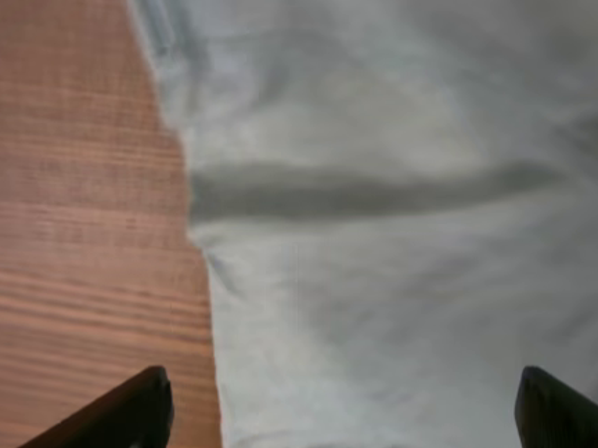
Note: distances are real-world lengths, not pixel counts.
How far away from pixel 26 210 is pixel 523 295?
6.59 inches

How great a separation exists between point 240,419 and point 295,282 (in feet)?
0.25

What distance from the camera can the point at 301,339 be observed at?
16.8 cm

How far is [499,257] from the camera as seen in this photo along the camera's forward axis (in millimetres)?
147

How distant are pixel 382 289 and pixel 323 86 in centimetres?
7.2

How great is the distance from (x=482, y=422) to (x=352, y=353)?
0.240ft

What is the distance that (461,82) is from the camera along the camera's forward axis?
0.395ft

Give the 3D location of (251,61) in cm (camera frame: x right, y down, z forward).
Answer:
(-1.2, -4.3, 12.2)

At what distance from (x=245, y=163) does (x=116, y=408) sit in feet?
0.26

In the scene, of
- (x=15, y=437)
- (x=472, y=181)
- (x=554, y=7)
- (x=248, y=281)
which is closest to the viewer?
(x=554, y=7)

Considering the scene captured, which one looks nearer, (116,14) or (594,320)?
(116,14)

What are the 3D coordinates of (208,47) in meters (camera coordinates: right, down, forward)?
(-0.023, -0.046, 0.121)

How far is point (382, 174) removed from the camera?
0.14 m

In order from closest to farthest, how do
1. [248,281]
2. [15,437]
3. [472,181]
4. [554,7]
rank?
1. [554,7]
2. [472,181]
3. [248,281]
4. [15,437]

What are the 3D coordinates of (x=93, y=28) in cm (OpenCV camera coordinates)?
(-5.2, -5.0, 12.1)

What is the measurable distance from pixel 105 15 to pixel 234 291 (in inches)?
3.52

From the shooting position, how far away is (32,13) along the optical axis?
0.394ft

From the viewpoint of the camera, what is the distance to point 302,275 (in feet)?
0.51

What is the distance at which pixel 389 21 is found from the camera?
115 mm

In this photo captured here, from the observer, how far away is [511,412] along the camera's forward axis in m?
0.18

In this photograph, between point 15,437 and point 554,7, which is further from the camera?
point 15,437

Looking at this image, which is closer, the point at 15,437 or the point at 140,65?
the point at 140,65

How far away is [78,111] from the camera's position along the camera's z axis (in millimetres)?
131
